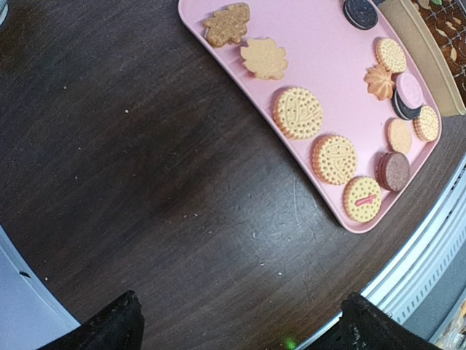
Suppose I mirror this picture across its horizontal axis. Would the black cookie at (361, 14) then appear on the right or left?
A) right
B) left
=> A) right
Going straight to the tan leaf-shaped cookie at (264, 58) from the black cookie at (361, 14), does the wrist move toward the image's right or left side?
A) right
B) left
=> B) left
